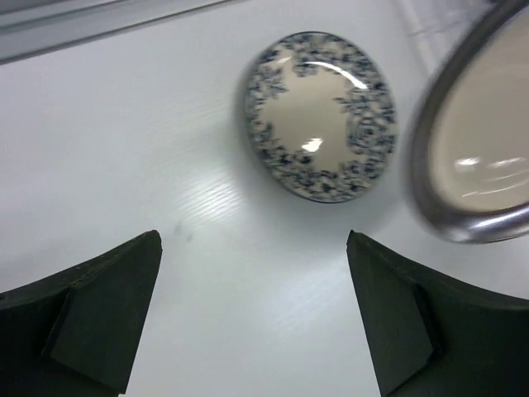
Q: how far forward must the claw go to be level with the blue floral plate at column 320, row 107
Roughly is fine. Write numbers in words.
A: Twenty-eight centimetres
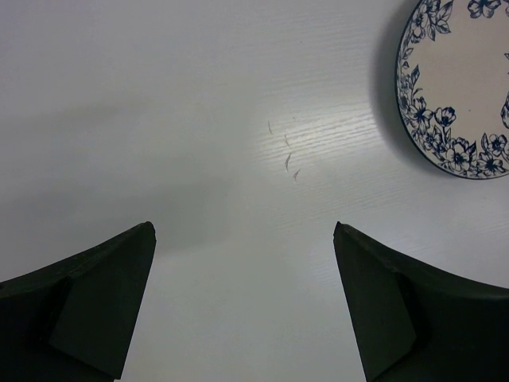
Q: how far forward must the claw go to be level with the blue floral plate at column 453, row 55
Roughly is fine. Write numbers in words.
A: Twenty-three centimetres
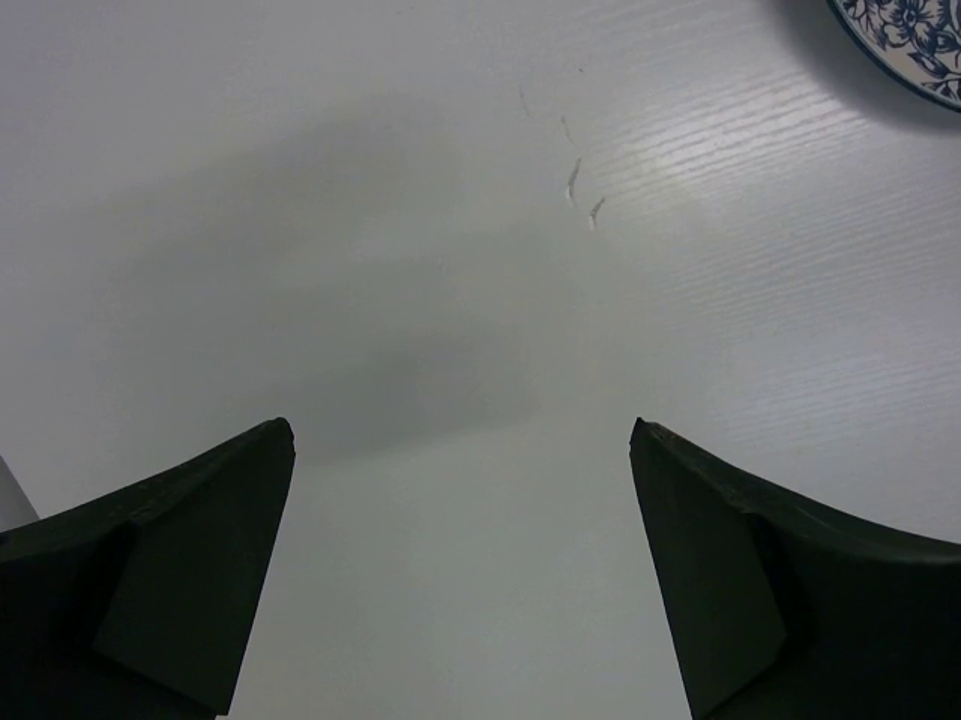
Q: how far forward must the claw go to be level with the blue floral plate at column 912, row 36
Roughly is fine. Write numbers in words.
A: Fifteen centimetres
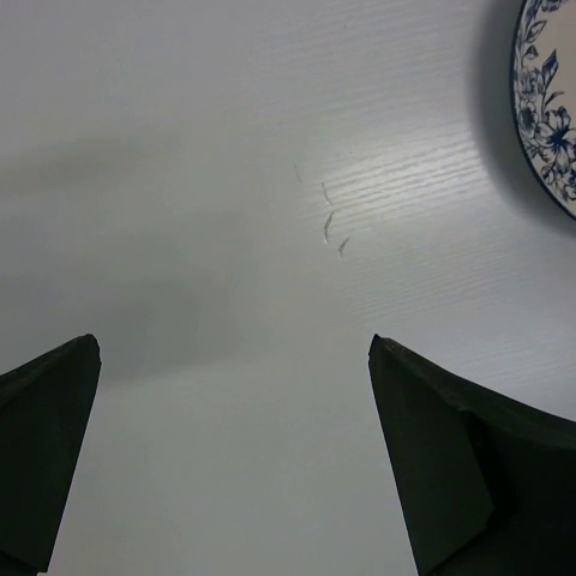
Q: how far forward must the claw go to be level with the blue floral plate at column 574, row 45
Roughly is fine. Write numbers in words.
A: Twenty centimetres
